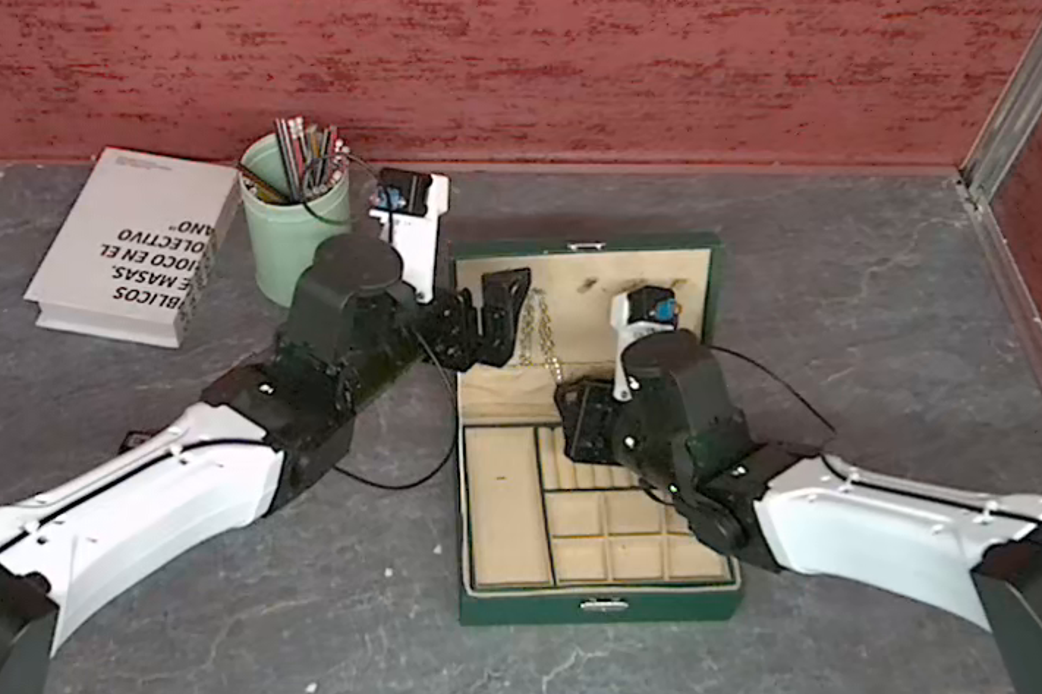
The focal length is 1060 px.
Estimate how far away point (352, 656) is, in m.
0.880
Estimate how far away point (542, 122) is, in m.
1.222
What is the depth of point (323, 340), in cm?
64.5
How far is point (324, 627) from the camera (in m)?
0.896
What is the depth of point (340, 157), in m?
1.018
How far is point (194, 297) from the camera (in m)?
1.090
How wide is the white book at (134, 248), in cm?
16.4
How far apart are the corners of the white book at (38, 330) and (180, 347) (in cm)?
15.7
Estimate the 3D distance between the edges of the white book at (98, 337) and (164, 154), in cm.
22.6
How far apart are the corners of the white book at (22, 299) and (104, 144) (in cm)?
20.6
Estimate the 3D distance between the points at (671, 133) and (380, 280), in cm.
68.7
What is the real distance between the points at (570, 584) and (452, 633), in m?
0.113
